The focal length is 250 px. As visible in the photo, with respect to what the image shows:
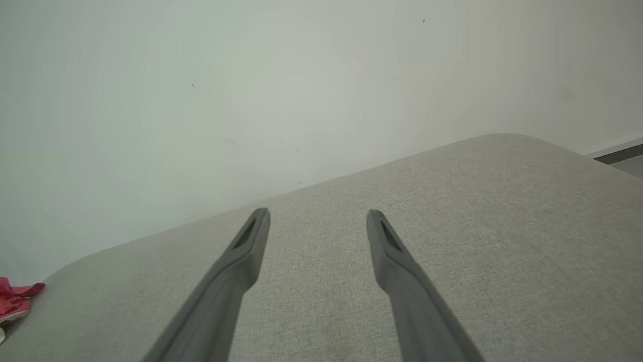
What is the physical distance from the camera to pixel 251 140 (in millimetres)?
657

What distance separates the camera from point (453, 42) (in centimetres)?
55.2

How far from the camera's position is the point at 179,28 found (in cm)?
52.7

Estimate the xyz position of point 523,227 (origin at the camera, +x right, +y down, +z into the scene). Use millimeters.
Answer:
(191, 44, 227)

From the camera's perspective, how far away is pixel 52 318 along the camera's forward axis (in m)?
0.383

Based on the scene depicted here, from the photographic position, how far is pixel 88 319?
337 mm

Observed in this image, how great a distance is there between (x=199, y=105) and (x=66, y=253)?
0.807 metres

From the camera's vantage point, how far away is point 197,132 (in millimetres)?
645

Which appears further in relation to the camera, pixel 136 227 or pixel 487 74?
pixel 136 227

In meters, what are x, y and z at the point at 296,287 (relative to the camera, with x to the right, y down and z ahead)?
(-0.023, 0.106, 0.245)

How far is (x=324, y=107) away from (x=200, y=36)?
31.5 centimetres

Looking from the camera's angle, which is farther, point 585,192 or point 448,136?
point 448,136

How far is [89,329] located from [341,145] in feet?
1.921

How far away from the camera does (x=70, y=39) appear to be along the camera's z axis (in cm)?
52.3

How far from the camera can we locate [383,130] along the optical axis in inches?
25.50

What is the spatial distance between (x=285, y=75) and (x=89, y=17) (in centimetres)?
43.2

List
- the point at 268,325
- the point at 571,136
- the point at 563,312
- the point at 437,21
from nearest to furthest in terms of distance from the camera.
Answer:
1. the point at 563,312
2. the point at 268,325
3. the point at 437,21
4. the point at 571,136

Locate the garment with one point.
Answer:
(14, 299)
